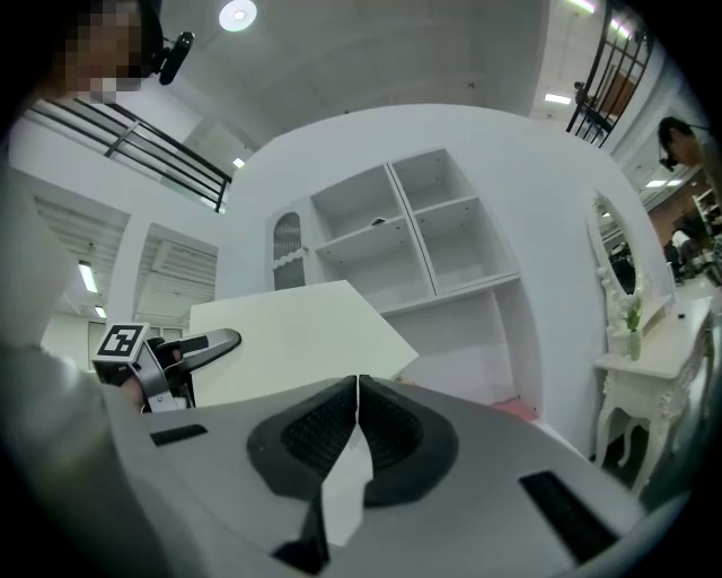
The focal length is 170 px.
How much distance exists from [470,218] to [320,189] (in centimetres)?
69.0

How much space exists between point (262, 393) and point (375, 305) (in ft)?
2.16

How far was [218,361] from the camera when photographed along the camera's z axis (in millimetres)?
156

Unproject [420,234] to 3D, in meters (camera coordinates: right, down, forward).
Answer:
(0.204, -0.194, 0.551)

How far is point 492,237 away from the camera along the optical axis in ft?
1.65

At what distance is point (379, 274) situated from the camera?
2.648 feet

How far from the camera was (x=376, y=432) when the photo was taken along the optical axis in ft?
0.28

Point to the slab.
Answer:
(288, 333)

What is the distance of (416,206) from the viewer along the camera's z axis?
813 millimetres

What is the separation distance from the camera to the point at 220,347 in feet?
0.52

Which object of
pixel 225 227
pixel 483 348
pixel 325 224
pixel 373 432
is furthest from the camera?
pixel 225 227

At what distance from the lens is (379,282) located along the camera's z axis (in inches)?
31.53

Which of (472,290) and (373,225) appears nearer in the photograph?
(472,290)

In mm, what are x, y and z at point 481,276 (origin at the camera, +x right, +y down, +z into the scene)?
(533, -65, 661)

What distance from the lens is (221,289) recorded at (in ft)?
4.29

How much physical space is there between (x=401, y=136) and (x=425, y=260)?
106.2 cm

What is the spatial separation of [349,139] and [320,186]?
20.28 inches

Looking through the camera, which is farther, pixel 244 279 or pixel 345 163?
pixel 244 279
